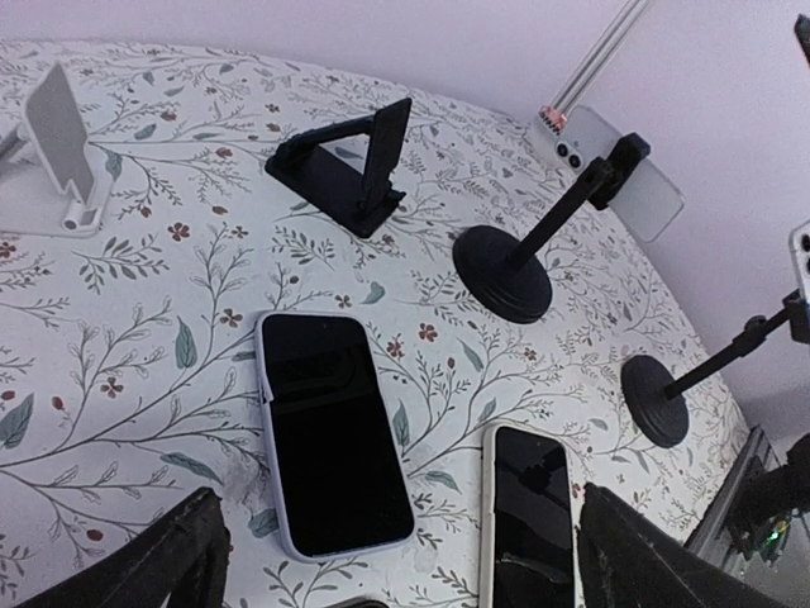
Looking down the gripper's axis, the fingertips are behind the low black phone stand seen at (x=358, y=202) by 294 mm.
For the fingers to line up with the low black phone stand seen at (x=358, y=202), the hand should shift 37 mm to the left.
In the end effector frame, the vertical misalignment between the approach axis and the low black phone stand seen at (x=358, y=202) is 7 mm up.
